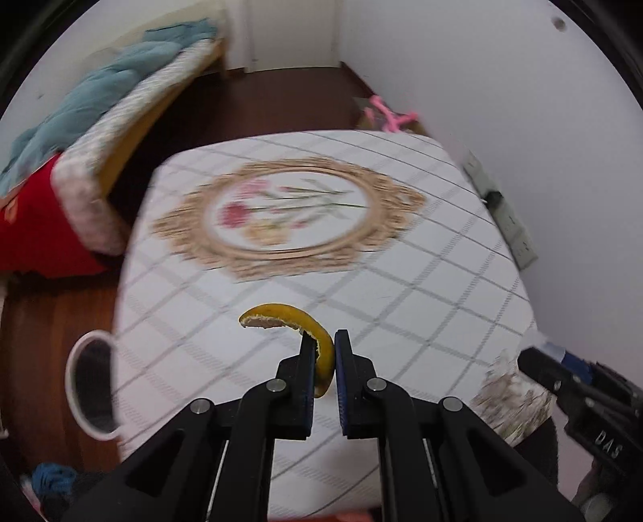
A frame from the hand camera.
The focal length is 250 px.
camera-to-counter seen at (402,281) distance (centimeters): 27
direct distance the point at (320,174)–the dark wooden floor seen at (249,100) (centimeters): 151
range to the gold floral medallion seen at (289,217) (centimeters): 30
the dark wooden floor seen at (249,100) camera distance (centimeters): 133
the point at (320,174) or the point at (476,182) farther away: point at (476,182)
